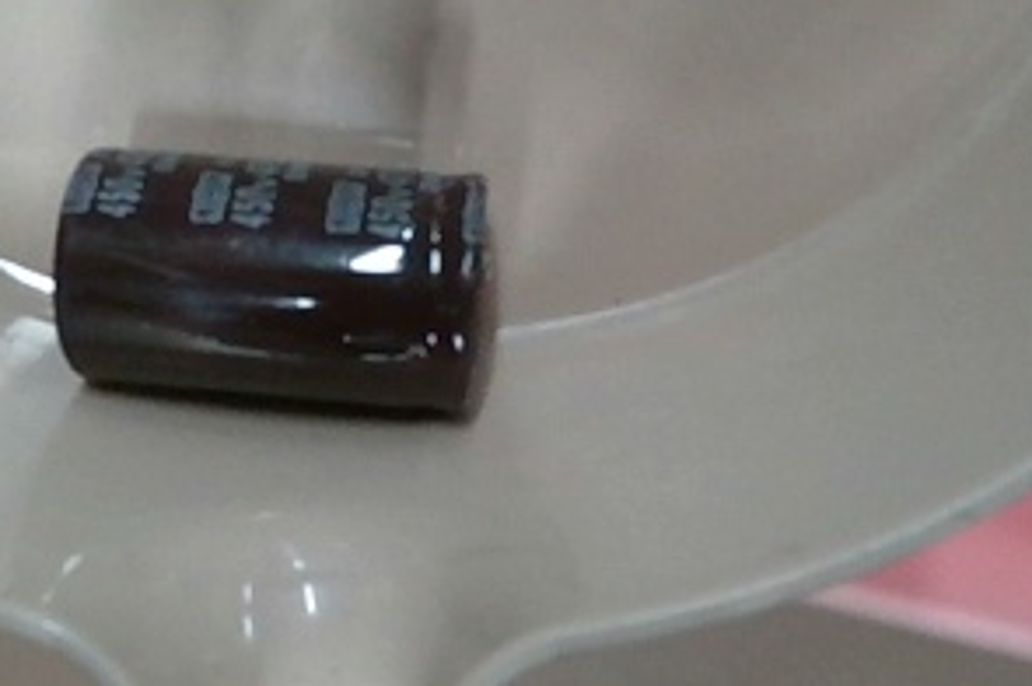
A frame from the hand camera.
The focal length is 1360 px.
<question>Is the strip of image to the left of the dark block at (x=271, y=285) narrower than the strip to its right?
(A) no
(B) yes</question>
<answer>B</answer>
<question>To move the dark block at (x=271, y=285) to the centre of the picture, should it be slid left or right?
(A) left
(B) right</question>
<answer>B</answer>
